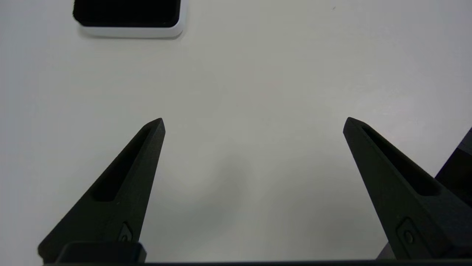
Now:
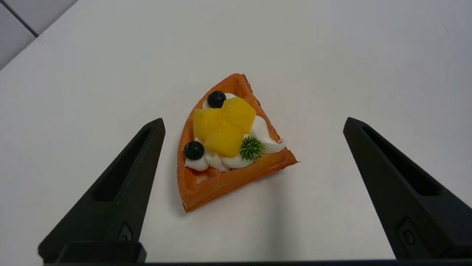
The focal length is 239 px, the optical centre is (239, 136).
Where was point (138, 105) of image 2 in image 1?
out of view
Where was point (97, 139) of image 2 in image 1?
out of view
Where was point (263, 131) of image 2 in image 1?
out of view
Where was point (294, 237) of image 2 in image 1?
out of view
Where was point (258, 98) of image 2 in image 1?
out of view
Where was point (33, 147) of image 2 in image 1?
out of view
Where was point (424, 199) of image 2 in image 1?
on the gripper
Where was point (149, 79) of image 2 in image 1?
out of view
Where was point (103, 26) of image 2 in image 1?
out of view
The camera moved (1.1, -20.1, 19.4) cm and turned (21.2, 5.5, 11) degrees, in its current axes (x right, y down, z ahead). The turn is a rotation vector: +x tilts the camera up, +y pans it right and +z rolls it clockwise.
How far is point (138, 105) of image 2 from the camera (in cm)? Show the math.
Match in image 1: out of view, so can't triangulate
Depth by eye ≈ 22.4 cm
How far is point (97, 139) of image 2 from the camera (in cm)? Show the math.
Match in image 1: out of view, so can't triangulate
Depth by eye ≈ 21.1 cm
